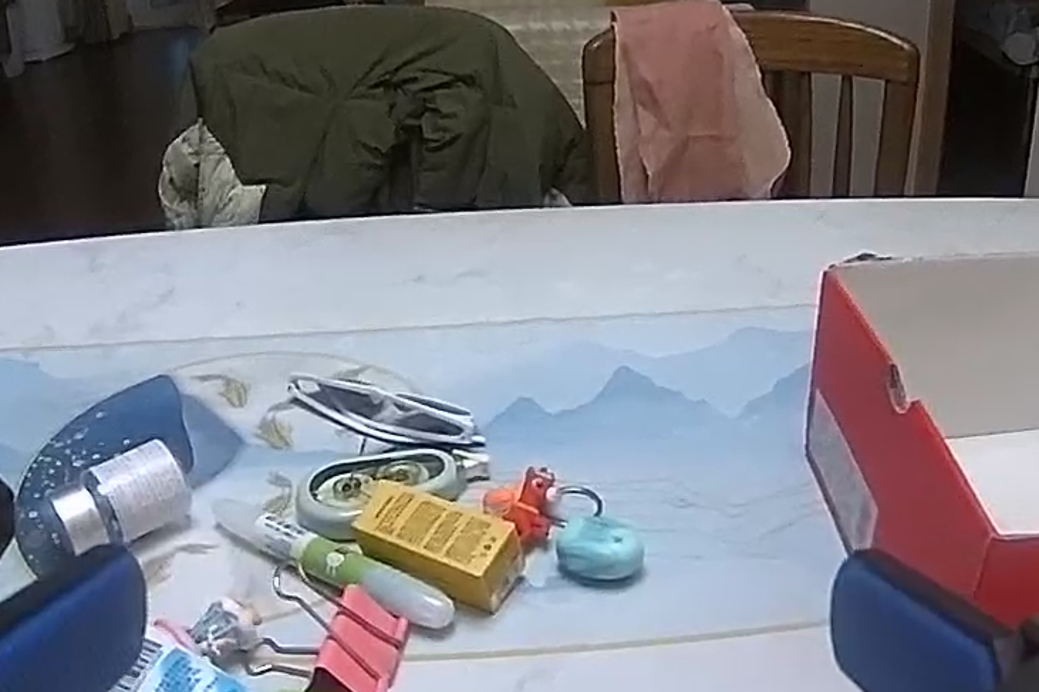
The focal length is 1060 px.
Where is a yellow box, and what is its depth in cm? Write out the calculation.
Location: (438, 547)
Endpoints: (367, 504), (516, 579)
Apparent size = sqrt((516 - 367)^2 + (579 - 504)^2) = 167 px
True size: about 7.8 cm
Distance from the camera = focal length * true size / apparent size = 1060 * 7.8 / 167 = 49.5 cm
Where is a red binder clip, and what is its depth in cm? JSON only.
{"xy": [361, 647], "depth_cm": 42.9}
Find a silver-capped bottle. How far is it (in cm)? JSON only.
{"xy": [127, 489], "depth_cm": 50.1}
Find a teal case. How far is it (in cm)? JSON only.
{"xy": [600, 554], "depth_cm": 47.4}
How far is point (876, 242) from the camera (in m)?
0.79
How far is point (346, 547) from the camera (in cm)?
48.7
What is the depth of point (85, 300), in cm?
76.7
